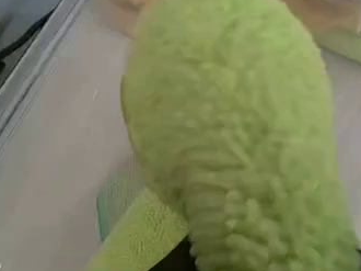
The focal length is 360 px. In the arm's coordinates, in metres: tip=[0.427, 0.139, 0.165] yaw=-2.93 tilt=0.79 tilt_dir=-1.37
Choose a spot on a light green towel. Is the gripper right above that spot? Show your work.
Light green towel: pixel (238, 149)
Spot straight below the gripper: (255, 210)
Offset right in the image ≈ -0.008 m
Offset up in the image ≈ 0.002 m
Image right, in the arm's axes = (cos(yaw), sin(yaw)) = (cos(-2.93), sin(-2.93)) = (-0.978, -0.210)
Image up, in the arm's axes = (-sin(yaw), cos(yaw)) = (0.210, -0.978)
Move = offset right · image right + offset up · image up = -0.008 · (-0.978, -0.210) + 0.002 · (0.210, -0.978) = (0.008, 0.000) m
Goal = tip + move = (0.427, 0.139) + (0.008, 0.000) = (0.435, 0.139) m
Length of the move = √(0.008² + 0.000²) = 0.008 m
Lined up (within 0.02 m)? 0.008 < 0.02, so yes
